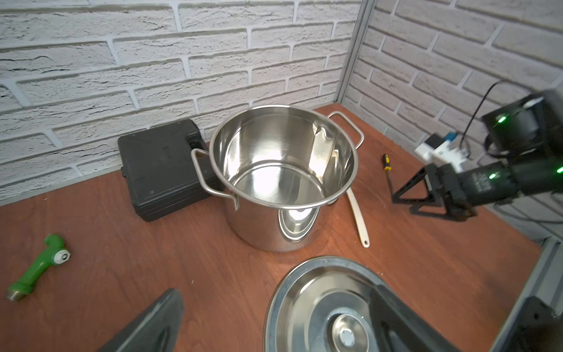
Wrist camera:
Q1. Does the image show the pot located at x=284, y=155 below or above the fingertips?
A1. above

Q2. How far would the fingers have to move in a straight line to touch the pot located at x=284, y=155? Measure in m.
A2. 0.430

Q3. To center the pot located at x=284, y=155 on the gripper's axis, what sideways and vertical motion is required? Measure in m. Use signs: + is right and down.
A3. 0.019, 0.088

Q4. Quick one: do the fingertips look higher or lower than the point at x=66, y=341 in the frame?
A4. higher

